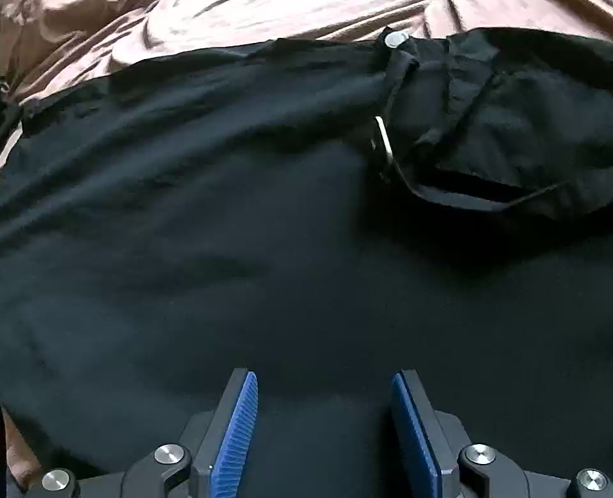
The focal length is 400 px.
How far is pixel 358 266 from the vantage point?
14.8 cm

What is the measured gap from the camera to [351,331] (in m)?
0.14

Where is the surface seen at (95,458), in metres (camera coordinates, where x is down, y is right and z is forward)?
(0.084, -0.089, 0.140)

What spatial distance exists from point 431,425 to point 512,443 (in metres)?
0.04

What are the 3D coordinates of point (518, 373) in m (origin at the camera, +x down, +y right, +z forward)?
(0.037, 0.064, 0.110)

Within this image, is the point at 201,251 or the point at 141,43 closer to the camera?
the point at 201,251

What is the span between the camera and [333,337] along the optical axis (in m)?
0.14

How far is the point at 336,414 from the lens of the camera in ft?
0.41

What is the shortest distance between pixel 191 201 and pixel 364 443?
13.9 centimetres

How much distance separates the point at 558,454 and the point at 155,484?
0.11 m

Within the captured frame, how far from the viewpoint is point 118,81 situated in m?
0.31

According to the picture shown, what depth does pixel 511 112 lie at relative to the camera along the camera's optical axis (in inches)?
5.62

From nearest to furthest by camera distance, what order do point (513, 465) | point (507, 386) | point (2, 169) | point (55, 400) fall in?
1. point (513, 465)
2. point (507, 386)
3. point (55, 400)
4. point (2, 169)

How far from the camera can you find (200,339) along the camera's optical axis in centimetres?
15.9

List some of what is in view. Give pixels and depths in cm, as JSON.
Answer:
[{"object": "black pants", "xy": [328, 265], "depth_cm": 15.3}]

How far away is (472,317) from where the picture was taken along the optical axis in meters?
0.12

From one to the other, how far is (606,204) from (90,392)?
0.736ft

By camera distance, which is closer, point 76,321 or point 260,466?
point 260,466
